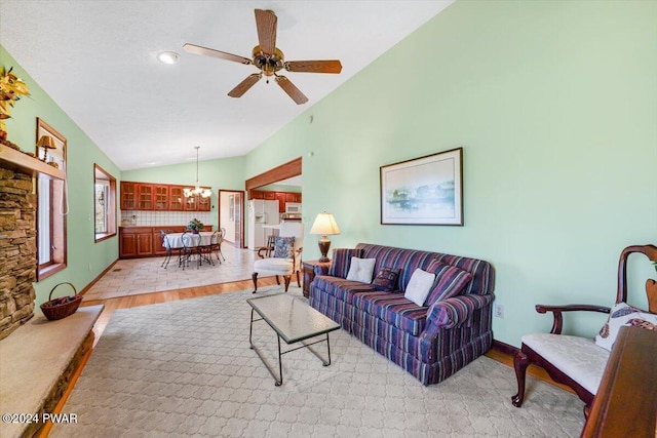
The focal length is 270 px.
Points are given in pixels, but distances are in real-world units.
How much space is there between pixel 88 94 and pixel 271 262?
3.12 metres

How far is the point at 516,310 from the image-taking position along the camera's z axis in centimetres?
241

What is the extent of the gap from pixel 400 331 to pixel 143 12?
3244 mm

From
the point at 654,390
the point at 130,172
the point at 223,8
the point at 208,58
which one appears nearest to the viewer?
the point at 654,390

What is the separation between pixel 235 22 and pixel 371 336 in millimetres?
3174

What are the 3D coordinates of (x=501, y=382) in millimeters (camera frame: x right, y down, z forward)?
(1311, 1237, 2068)

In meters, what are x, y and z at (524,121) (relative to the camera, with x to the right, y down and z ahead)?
(1.67, -0.83, 2.33)

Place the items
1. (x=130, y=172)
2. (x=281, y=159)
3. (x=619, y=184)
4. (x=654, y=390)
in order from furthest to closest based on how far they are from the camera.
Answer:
(x=130, y=172) > (x=281, y=159) > (x=619, y=184) > (x=654, y=390)

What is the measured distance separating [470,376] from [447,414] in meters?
0.54

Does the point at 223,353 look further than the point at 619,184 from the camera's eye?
Yes

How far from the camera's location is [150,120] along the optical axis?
13.9 feet

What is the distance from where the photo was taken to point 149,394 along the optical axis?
1.95 metres

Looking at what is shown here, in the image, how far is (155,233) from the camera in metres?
8.04

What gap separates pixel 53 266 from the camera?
331 cm

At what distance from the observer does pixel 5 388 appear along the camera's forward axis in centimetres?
159

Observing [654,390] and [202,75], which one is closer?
[654,390]

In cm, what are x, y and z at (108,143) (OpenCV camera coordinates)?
(-404, -140, 501)

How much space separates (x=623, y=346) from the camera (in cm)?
60

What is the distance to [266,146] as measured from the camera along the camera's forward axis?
7.39 meters

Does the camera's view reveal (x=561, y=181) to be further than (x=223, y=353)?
No

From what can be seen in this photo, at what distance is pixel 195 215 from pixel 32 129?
642 cm

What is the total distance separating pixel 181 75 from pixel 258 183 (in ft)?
17.5

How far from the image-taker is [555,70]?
2.15m
